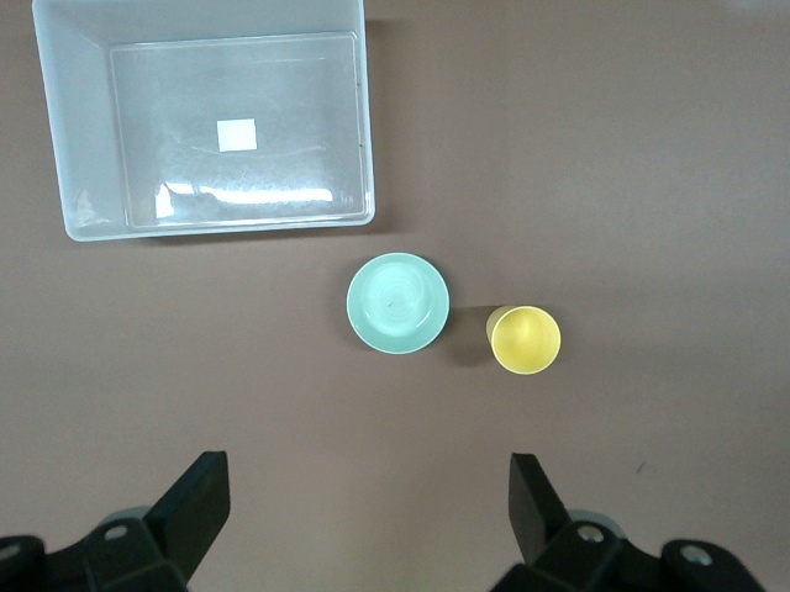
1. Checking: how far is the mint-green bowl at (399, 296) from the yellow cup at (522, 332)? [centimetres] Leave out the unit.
15.7
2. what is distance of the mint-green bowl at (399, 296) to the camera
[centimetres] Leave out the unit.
59.9
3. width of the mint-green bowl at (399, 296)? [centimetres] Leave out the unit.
12.3
